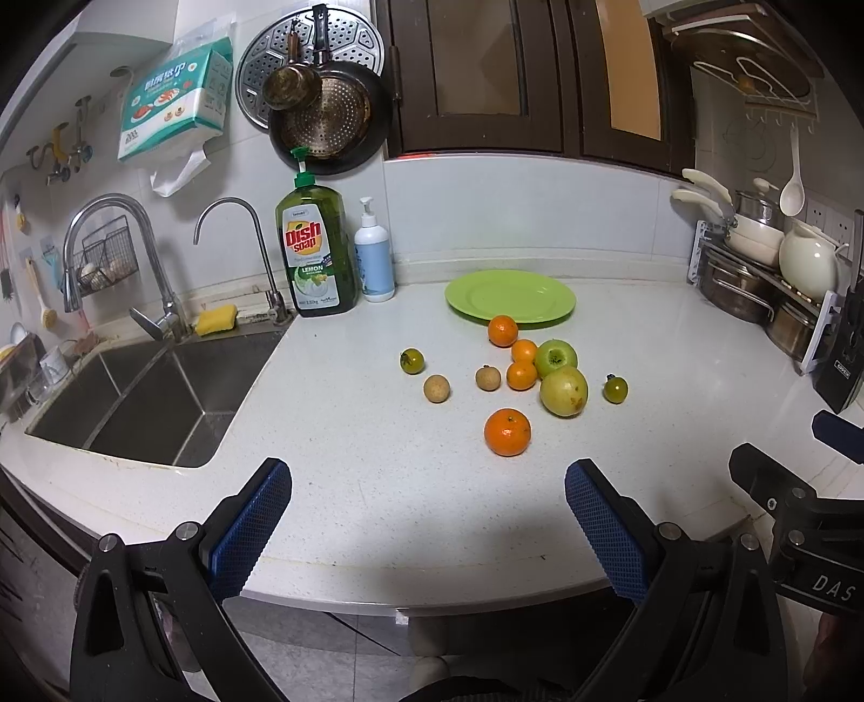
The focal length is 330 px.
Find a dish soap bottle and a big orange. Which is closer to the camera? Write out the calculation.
Dish soap bottle: pixel (310, 215), depth ≈ 45.7 cm
Big orange: pixel (508, 430), depth ≈ 27.3 cm
Depths: 27.3 < 45.7
Closer to the camera: big orange
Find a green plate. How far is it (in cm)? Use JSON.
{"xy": [532, 298], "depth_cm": 54.6}
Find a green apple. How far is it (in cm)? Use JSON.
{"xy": [556, 354], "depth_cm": 34.2}
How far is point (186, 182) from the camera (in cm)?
43.4
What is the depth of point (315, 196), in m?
0.450
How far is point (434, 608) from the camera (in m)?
0.182
